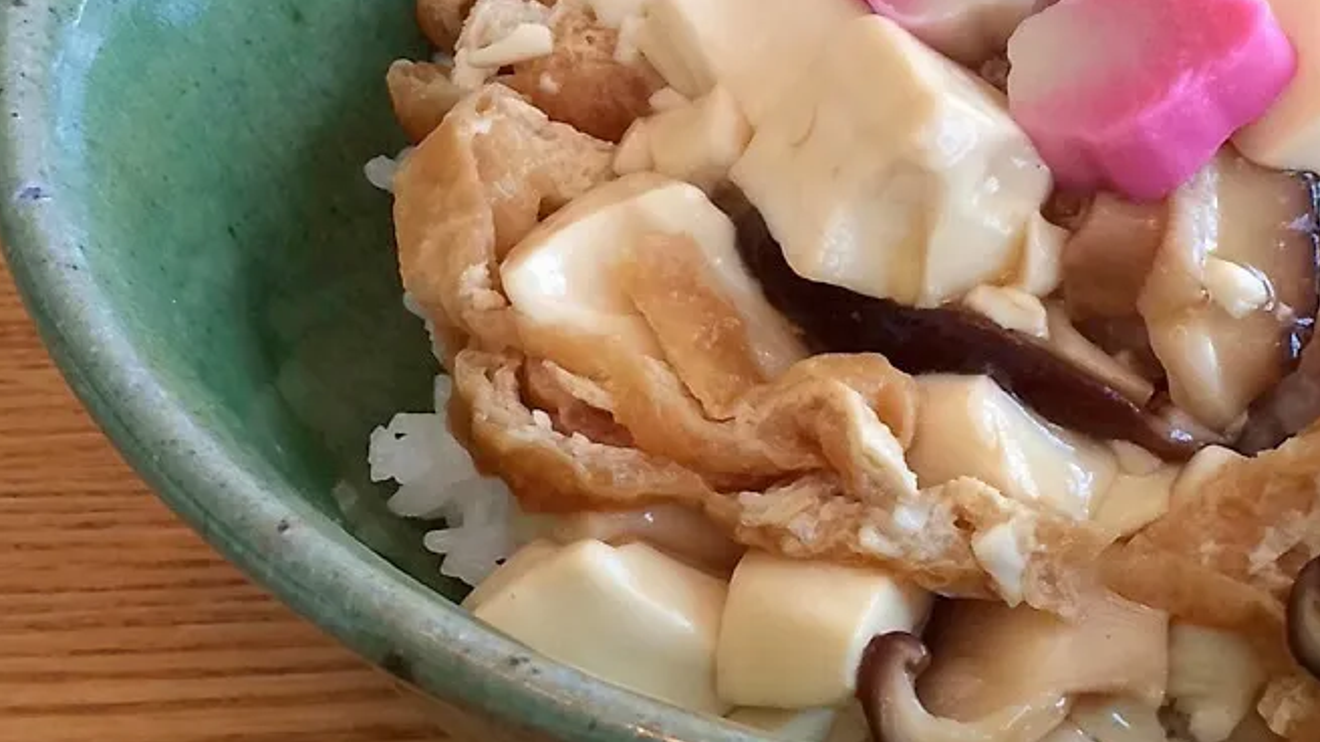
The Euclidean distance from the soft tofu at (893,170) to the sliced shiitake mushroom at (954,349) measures 20mm.
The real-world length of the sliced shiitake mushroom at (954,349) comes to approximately 58mm.
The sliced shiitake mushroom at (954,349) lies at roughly 323mm from the camera.
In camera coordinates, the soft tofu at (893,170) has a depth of 324mm.
